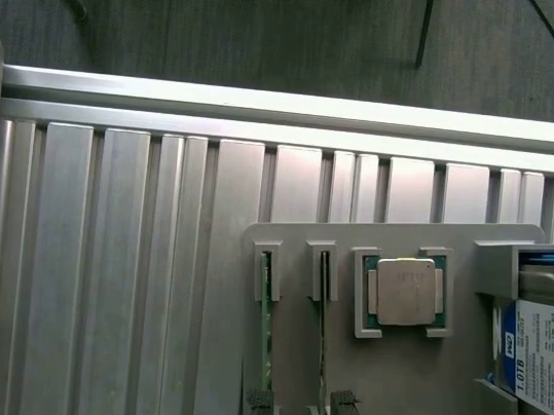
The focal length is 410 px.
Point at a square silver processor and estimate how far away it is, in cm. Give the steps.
Location: (405, 279)
Opposite edges: (405, 258), (405, 325)
Span in pixels = 325 - 258 = 67 px
True span ≈ 4.3 cm
Distance = focal length × true span / span in pixels = 410 × 4.3 / 67 = 26.3 cm
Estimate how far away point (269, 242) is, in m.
0.27
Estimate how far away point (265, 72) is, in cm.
112.8
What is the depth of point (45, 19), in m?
1.09
